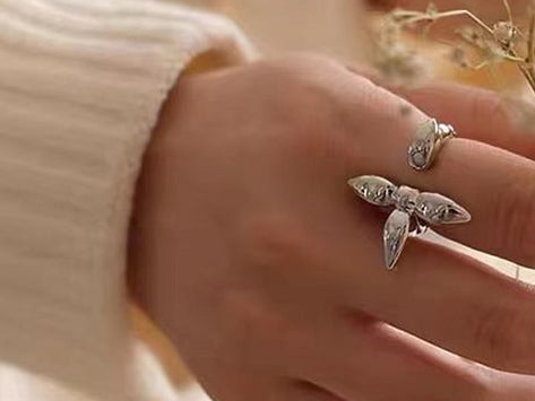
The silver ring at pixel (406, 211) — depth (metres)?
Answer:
0.402 m
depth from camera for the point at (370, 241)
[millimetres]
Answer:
416 mm
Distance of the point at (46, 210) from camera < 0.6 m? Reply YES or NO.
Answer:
YES
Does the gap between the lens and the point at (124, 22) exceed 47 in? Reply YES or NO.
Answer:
NO
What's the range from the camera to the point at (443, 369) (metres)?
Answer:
0.426 m
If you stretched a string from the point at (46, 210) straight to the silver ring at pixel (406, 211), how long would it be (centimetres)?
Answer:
10.7 cm
